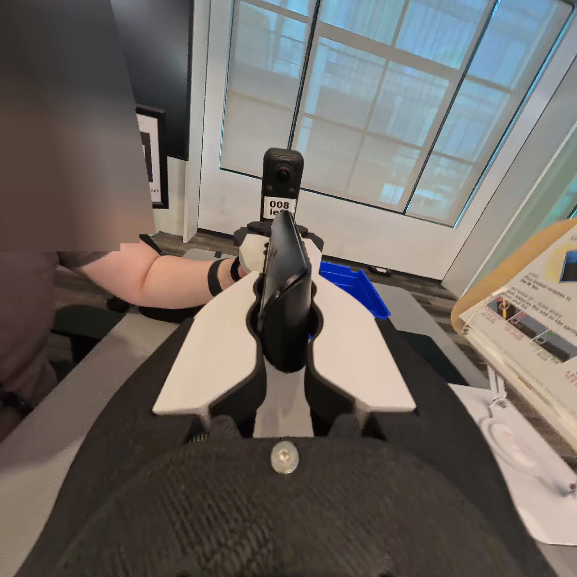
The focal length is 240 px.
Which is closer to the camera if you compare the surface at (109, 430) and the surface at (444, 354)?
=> Closer: the surface at (109, 430)
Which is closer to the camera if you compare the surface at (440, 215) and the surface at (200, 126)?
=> Closer: the surface at (200, 126)
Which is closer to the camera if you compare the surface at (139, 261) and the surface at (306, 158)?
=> Closer: the surface at (139, 261)
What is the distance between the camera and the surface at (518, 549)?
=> 1.6 inches or so.
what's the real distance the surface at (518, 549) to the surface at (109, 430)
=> ~3.4 inches
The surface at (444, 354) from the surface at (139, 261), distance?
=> I'd say 26.7 inches.
